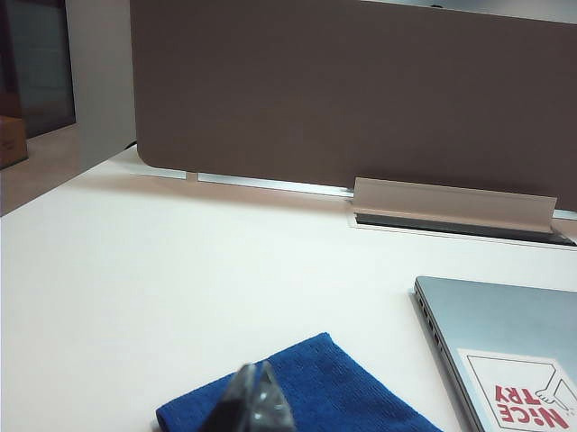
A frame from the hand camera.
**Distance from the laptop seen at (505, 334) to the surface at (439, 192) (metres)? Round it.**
Estimated: 0.39 metres.

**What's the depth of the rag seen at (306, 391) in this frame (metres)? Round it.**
0.32 metres.

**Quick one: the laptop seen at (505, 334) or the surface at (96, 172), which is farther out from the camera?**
The surface at (96, 172) is deeper.

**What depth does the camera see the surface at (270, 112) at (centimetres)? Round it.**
It's about 76 centimetres away.

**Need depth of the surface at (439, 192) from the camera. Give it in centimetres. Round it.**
It's 75 centimetres away.

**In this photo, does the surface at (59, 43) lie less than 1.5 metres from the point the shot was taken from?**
Nope.

